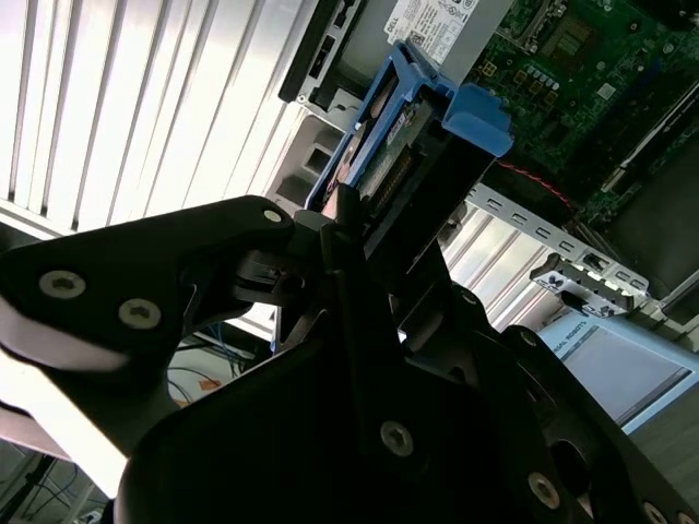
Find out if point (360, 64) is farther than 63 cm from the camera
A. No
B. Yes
A. No
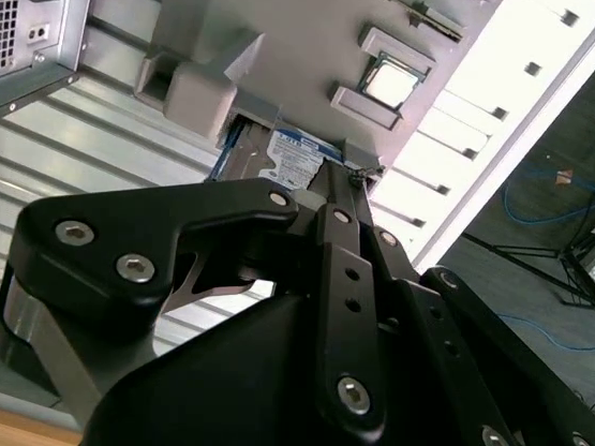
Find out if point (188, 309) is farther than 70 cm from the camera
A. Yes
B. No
B. No
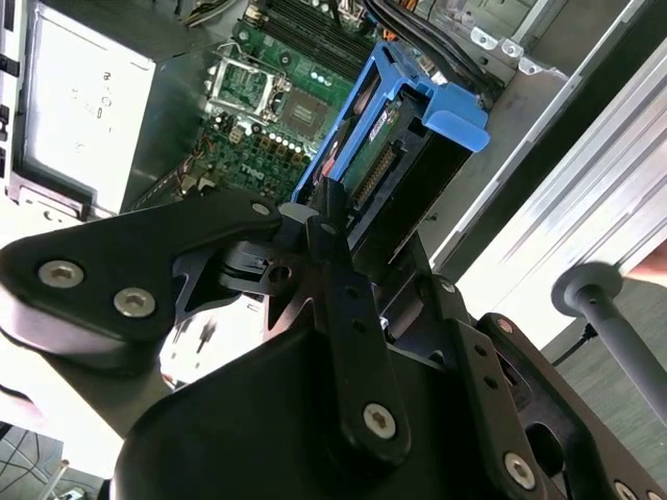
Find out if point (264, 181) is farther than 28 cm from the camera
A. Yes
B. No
A. Yes
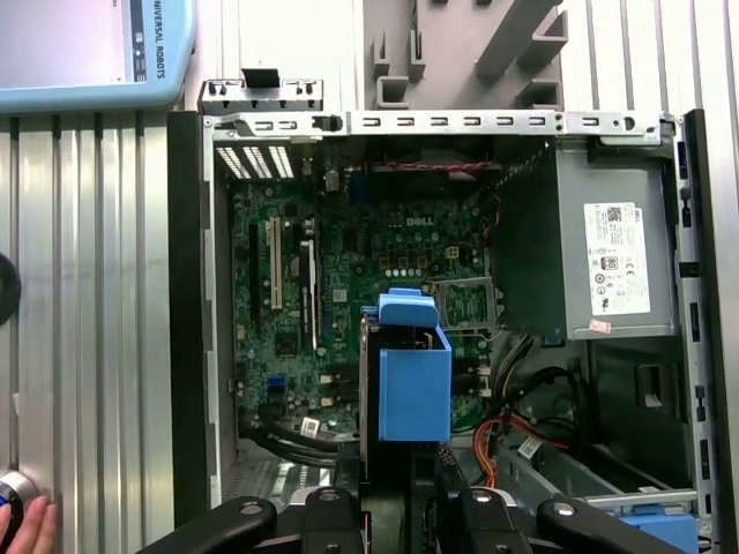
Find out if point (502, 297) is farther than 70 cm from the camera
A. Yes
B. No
B. No
